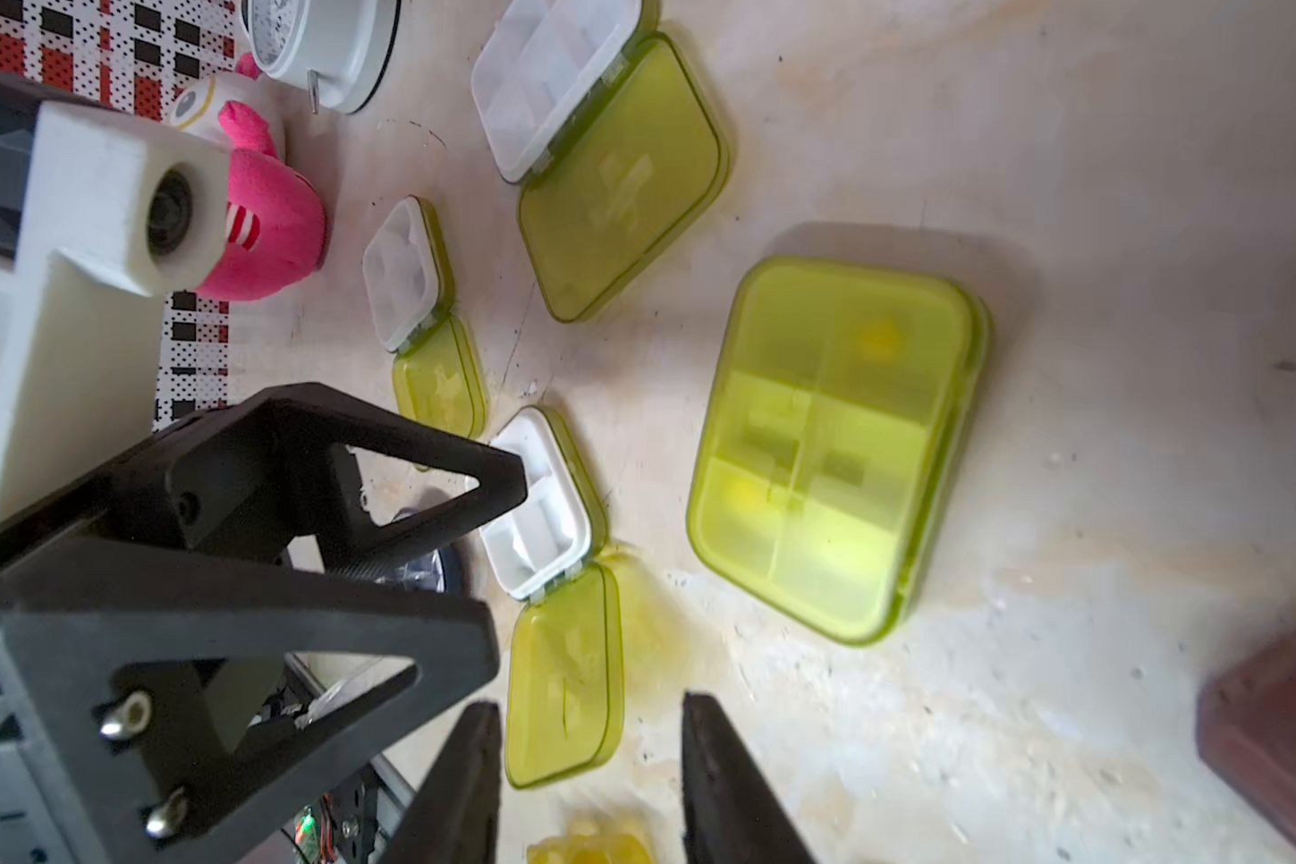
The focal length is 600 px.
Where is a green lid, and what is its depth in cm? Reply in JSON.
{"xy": [567, 680], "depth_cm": 23.6}
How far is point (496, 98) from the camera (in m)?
0.277
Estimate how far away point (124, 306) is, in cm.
13.8
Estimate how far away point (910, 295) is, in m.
0.157
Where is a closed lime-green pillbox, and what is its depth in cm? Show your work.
Pixel: (834, 449)
Edge pixels: (786, 613), (876, 268)
Apparent size = √((876 − 786)² + (613 − 268)²) = 357 px
Actual size ≈ 9.6 cm
Distance from the camera = focal length × actual size / apparent size = 600 × 9.6 / 357 = 16.1 cm
